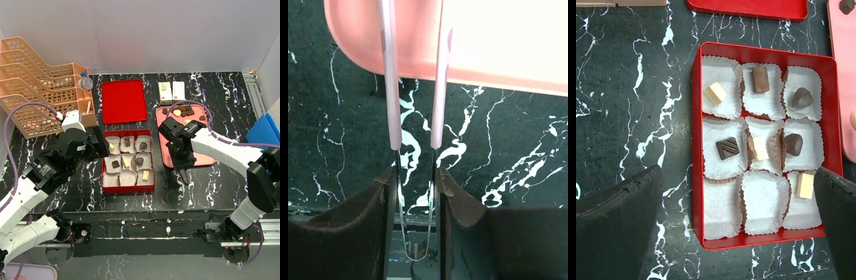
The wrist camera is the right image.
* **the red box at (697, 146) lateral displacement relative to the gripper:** 5.3 centimetres to the left.
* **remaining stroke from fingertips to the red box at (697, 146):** 11.5 centimetres.
